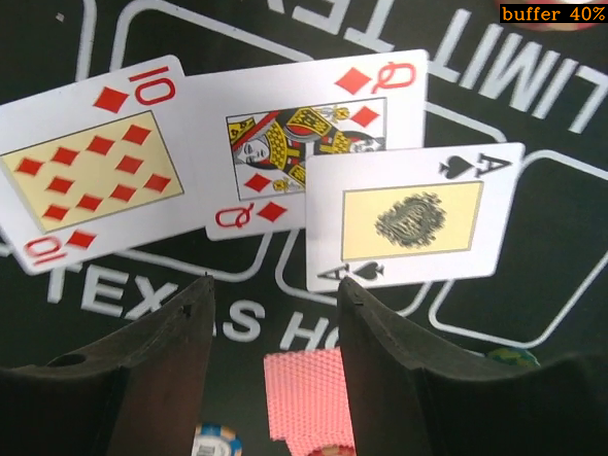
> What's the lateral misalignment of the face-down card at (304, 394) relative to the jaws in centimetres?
Right: 1.5 cm
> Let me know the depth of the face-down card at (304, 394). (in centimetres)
About 21.1 cm
